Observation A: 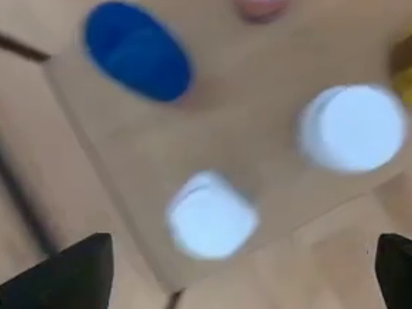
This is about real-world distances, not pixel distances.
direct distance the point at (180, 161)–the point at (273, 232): 0.084 metres
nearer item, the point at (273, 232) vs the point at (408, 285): the point at (408, 285)
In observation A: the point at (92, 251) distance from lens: 0.092 metres
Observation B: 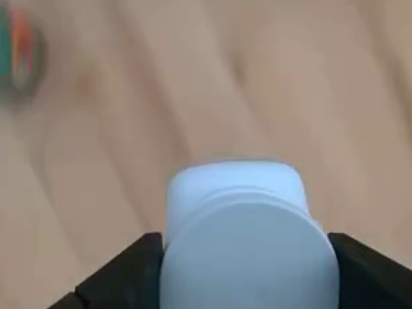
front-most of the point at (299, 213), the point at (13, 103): the point at (299, 213)
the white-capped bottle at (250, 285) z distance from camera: 0.091 metres
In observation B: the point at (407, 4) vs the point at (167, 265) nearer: the point at (167, 265)
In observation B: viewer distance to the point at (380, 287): 0.077 metres
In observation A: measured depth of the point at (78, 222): 0.386 metres
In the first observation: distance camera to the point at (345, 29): 0.322 metres
